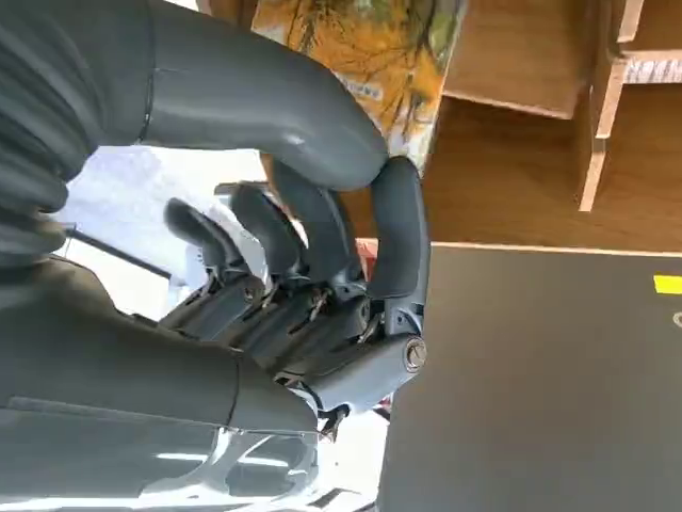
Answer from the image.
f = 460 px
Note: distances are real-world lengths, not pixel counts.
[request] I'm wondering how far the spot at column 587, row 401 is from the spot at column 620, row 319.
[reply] Approx. 2.2 in.
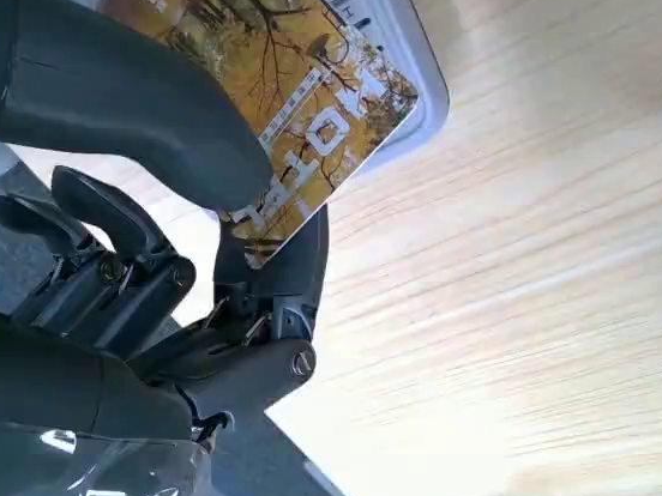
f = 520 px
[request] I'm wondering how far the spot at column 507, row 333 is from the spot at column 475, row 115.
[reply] Approx. 4.1 in.
